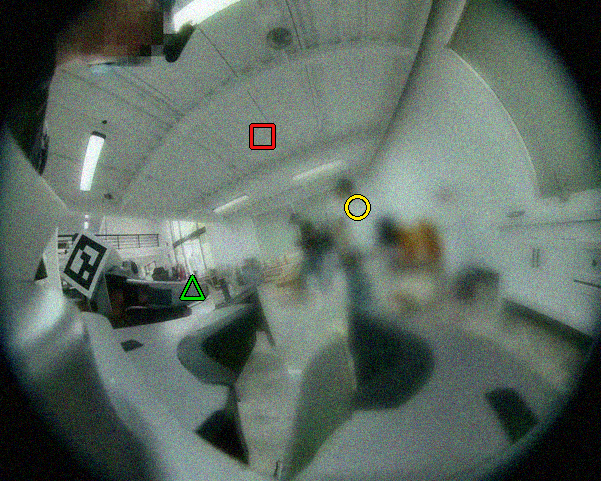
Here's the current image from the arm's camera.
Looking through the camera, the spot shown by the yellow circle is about 418 cm away.
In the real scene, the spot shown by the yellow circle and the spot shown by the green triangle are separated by 457 cm, point to point.
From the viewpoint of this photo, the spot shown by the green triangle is 14 cm away.
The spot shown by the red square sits 196 cm from the camera.
